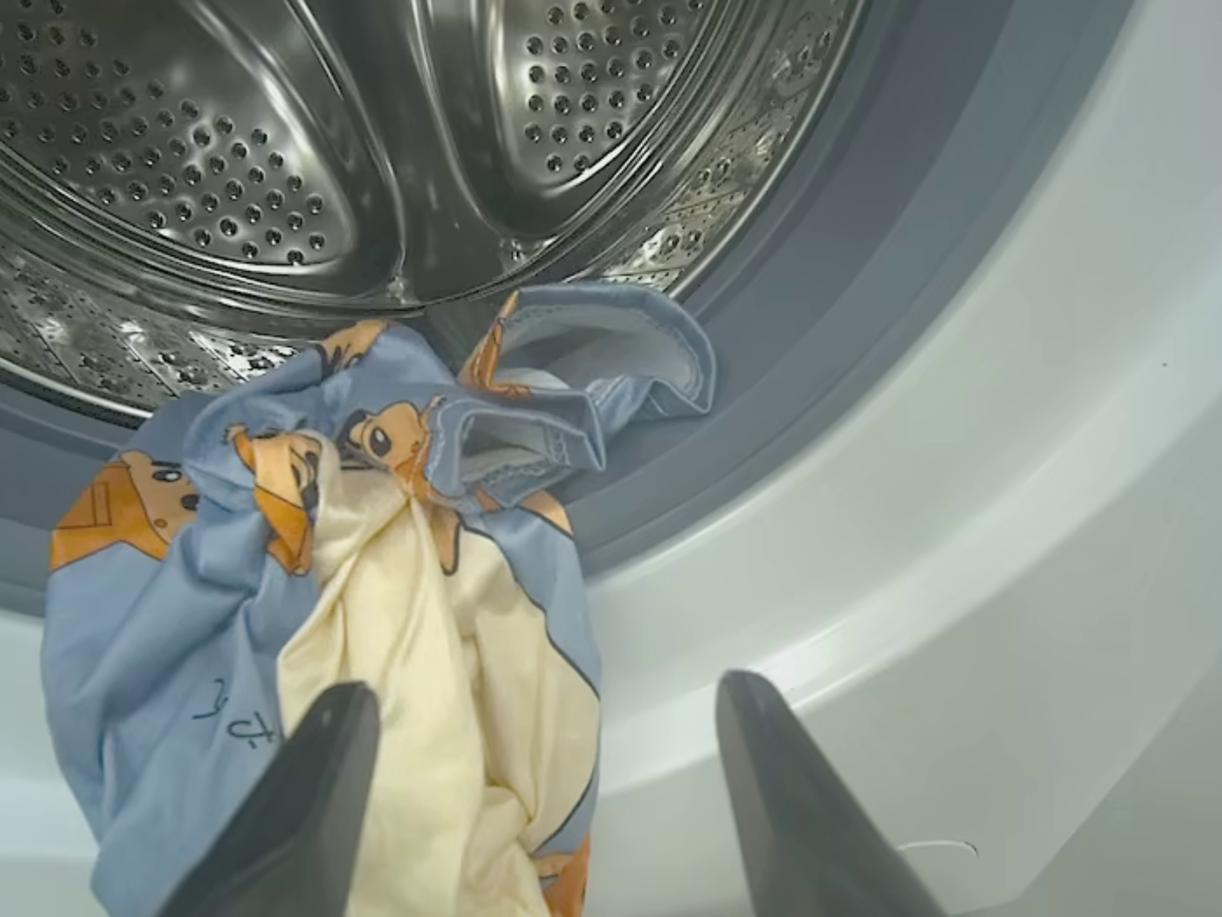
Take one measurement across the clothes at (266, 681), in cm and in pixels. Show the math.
True size ≈ 13.7 cm
Opposite edges: (43, 631), (597, 756)
Size in pixels = √((597 - 43)² + (756 - 631)²) = 568 px
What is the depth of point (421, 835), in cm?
18.9
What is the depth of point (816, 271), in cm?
19.7
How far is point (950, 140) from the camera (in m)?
0.170
